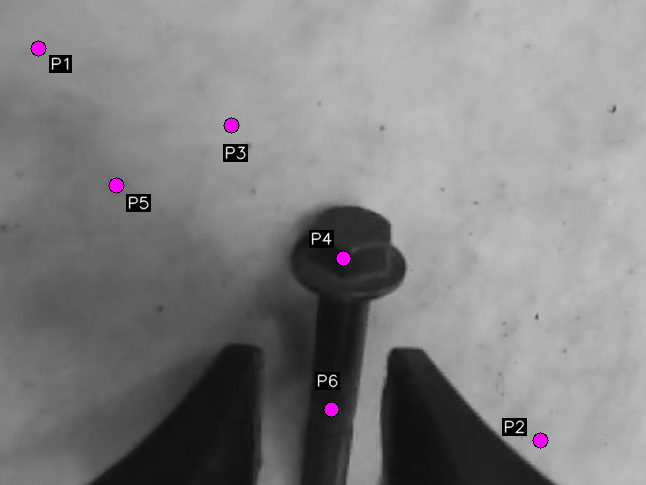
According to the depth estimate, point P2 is 0.216 m from the camera.
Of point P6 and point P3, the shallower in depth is point P3.
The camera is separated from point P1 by 0.082 m.
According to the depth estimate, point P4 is 0.111 m from the camera.
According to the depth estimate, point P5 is 0.095 m from the camera.
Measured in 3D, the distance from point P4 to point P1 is 0.055 m.
